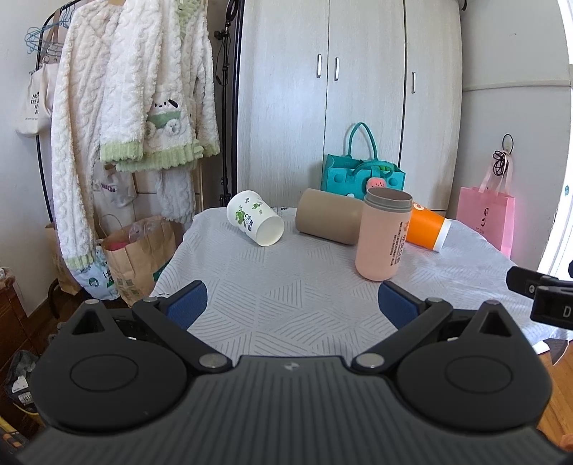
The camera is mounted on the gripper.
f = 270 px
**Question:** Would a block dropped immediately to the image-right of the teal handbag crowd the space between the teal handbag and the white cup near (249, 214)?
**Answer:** No.

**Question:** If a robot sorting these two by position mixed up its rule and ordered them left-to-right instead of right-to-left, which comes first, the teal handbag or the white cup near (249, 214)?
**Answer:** The white cup.

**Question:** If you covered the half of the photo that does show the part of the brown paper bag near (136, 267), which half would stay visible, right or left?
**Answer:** Right.

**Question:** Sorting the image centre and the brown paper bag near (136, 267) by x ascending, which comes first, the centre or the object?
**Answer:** The object.

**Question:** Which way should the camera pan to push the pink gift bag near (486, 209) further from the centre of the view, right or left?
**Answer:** Left.

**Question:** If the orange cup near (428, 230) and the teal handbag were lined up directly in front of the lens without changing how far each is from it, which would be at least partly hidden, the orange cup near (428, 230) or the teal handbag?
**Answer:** The teal handbag.

